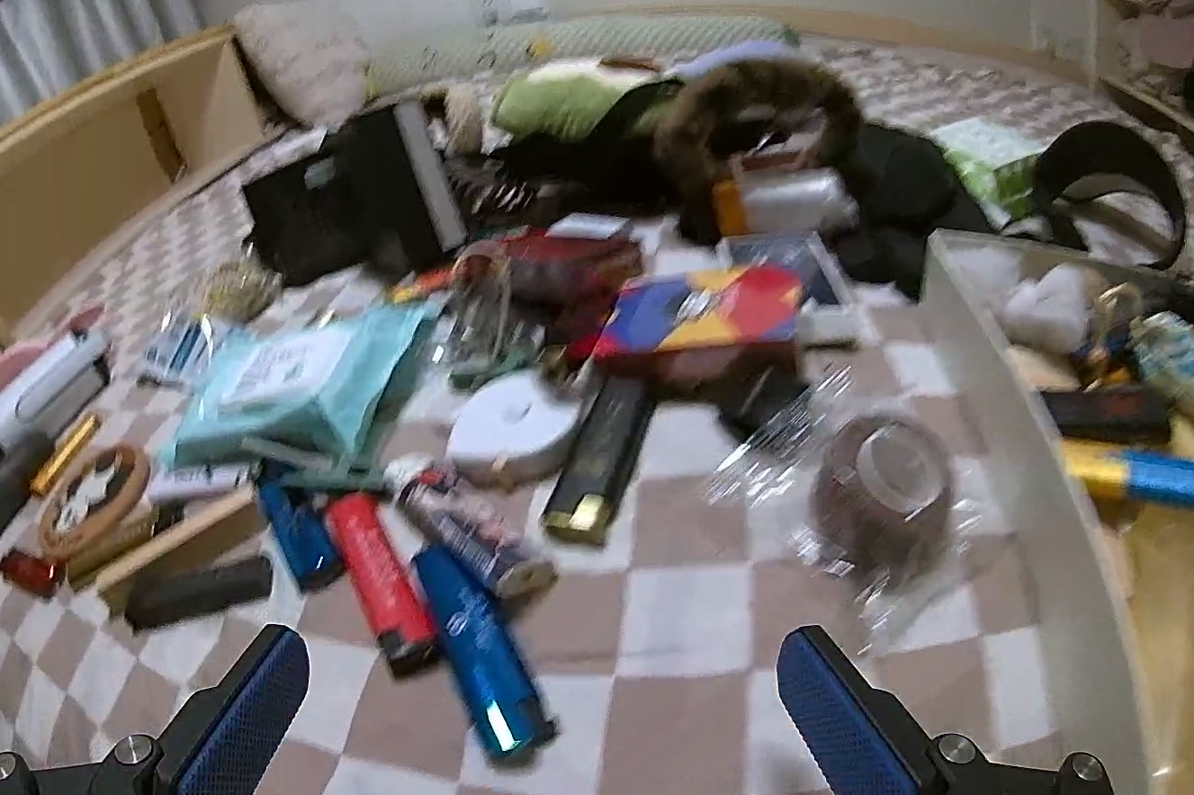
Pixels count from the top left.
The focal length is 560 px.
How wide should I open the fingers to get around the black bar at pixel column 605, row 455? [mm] 25 millimeters
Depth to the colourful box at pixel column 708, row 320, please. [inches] 8.3 inches
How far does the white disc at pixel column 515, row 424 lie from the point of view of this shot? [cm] 21.8 centimeters
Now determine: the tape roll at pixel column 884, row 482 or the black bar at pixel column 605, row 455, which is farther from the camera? the black bar
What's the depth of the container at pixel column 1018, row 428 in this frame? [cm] 13.8 centimeters
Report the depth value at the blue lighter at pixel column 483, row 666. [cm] 15.2 centimeters
